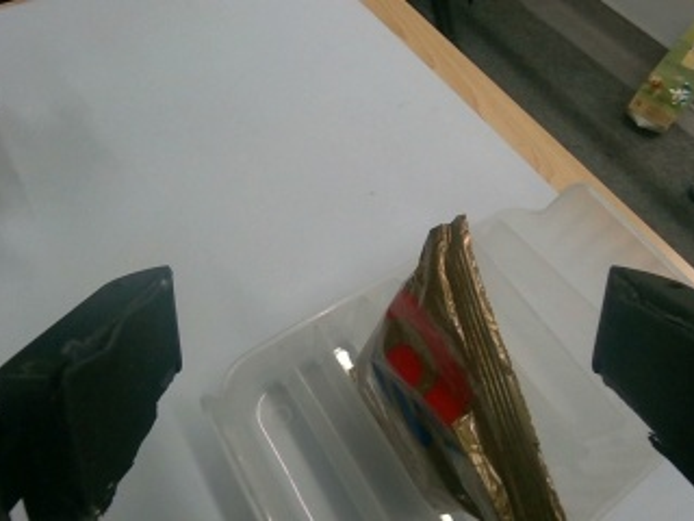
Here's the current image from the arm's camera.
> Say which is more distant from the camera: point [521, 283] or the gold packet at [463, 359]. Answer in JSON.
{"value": "point [521, 283]"}
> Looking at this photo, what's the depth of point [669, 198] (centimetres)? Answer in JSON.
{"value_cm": 120.3}
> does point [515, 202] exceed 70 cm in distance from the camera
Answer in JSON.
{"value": false}
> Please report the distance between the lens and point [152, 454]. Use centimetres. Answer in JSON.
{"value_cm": 27.0}
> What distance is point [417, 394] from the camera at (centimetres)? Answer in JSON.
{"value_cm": 14.6}
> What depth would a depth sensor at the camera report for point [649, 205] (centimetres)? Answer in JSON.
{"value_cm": 119.0}
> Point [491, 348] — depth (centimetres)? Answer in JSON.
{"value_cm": 11.6}
